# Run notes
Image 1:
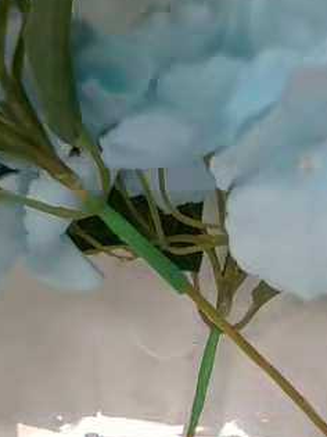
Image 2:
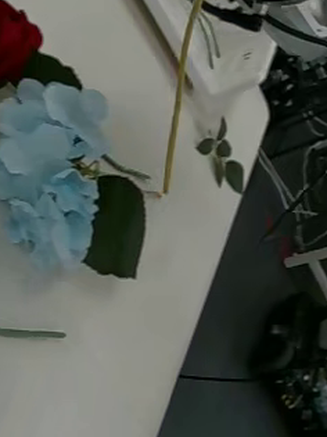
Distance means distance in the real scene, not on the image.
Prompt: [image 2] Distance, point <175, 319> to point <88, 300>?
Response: Around 16.0 cm.

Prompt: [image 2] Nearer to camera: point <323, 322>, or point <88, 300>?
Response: Point <88, 300> is nearer.

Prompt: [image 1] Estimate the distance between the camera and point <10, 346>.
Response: It's about 23.4 cm away.

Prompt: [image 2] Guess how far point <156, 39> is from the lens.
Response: Its depth is about 86.2 cm.

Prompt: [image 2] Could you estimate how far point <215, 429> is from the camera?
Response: Around 213.9 cm.

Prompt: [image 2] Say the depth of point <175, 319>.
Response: 68.1 cm.

